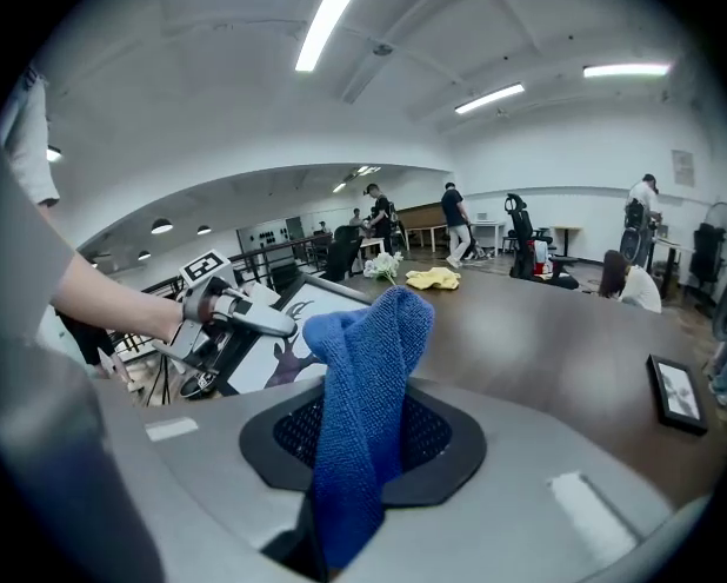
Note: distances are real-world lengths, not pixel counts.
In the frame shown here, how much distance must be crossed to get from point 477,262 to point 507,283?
3.41m

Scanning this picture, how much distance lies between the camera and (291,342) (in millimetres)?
205

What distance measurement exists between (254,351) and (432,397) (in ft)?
0.68

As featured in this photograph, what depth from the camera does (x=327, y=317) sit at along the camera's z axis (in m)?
0.10

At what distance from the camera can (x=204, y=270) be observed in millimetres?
193

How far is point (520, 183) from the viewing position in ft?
8.33

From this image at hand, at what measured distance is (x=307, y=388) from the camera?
0.265 ft

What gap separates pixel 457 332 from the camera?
34.0 cm

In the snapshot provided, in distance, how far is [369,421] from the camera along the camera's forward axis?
7.6 centimetres

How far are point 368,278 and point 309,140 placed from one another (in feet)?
9.57

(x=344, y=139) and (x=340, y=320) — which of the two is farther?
(x=344, y=139)

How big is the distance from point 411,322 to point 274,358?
174 millimetres

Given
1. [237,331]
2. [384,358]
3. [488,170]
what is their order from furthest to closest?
[488,170], [237,331], [384,358]

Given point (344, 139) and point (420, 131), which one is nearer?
point (344, 139)

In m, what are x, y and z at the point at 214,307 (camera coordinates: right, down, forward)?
(-0.187, 0.021, 0.186)

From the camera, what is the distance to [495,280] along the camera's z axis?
530mm

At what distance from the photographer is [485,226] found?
11.557ft

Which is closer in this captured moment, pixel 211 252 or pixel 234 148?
pixel 211 252

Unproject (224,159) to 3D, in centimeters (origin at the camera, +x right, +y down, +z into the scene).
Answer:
(-203.0, -189.2, 181.7)

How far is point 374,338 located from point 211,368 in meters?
0.24

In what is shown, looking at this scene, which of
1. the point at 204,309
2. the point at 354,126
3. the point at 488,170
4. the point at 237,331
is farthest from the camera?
the point at 488,170

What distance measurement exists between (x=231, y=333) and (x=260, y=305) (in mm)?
73

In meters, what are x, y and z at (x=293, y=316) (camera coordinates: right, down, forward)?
(-0.094, 0.033, 0.229)
